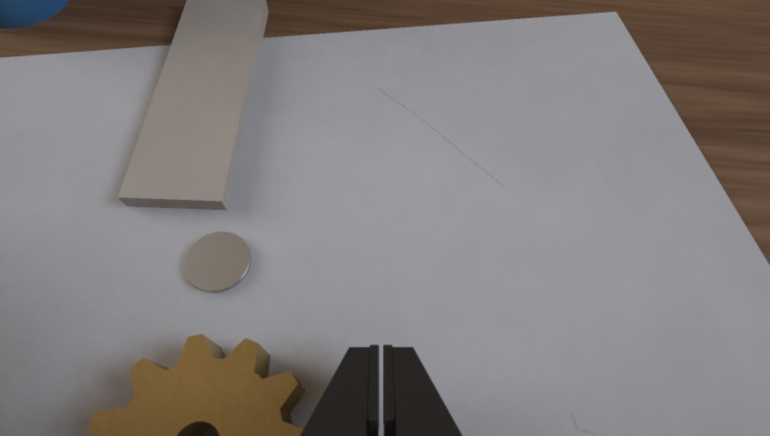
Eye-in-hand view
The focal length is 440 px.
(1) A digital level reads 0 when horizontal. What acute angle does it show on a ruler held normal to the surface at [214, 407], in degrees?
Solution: 90°.
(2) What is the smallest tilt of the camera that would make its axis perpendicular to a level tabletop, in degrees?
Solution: 28°.
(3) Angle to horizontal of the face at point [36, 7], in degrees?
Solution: 90°.
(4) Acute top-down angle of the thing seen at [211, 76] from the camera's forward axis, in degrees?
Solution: 4°.
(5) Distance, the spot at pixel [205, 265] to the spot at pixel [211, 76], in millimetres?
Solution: 80 mm.
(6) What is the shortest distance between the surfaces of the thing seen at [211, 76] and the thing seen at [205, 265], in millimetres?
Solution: 9 mm.
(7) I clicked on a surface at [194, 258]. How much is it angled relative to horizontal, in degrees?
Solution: 0°.
